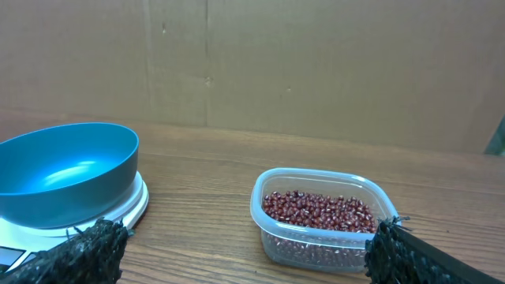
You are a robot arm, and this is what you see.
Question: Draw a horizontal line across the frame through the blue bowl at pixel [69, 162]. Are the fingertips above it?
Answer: no

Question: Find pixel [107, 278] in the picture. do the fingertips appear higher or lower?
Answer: higher

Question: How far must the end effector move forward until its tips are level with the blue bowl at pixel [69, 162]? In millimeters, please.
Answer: 250 millimeters

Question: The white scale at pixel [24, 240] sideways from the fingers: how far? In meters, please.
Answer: 0.251 meters left

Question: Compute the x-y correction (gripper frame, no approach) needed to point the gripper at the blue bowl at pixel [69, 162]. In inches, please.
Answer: 10.5 inches left, then 4.4 inches down

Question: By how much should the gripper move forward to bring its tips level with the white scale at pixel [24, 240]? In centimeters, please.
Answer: 13.6 centimeters

